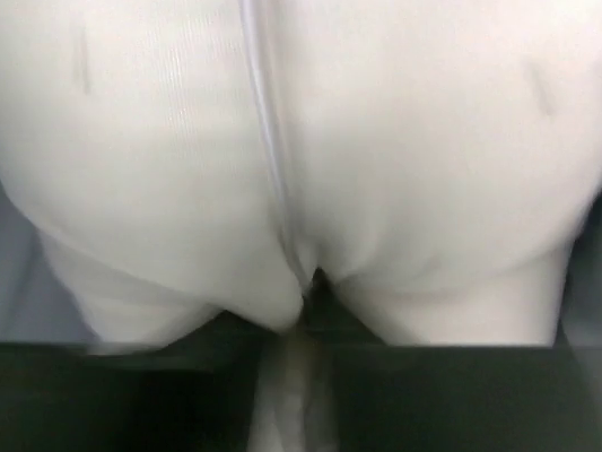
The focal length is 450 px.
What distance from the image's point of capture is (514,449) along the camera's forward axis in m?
0.029

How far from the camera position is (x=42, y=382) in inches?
1.29

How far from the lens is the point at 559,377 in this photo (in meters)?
0.032

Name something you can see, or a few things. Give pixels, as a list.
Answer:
- pillow [394, 113]

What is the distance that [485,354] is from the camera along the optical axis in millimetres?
33

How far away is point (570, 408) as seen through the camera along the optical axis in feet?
0.101

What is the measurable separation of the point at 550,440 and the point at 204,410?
0.114 feet

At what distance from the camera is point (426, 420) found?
30mm

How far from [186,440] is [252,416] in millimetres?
22

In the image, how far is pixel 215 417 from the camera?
0.052 metres

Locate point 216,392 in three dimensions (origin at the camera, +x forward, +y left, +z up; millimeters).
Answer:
(47, 9, -17)

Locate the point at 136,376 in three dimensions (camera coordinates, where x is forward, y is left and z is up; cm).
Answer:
(3.3, 1.2, -1.1)

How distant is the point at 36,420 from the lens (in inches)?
1.23
